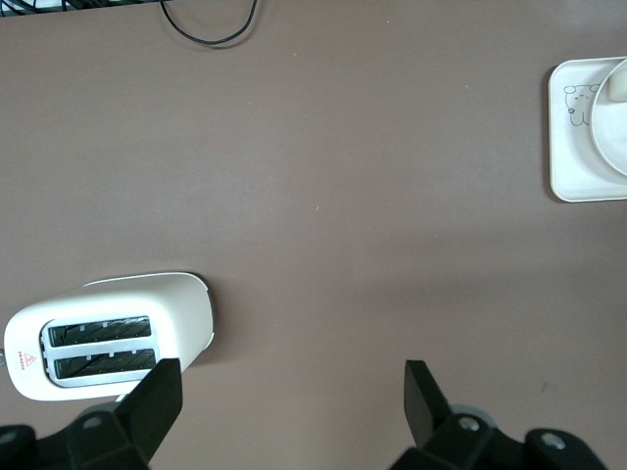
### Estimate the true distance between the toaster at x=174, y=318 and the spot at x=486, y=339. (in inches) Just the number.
19.1

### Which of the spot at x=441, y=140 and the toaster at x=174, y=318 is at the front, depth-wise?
toaster at x=174, y=318

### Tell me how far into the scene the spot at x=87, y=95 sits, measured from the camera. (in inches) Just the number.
23.6

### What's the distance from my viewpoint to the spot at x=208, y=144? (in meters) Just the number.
0.605

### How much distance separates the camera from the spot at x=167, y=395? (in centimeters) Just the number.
13.7

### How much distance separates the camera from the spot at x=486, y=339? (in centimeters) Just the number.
62.1

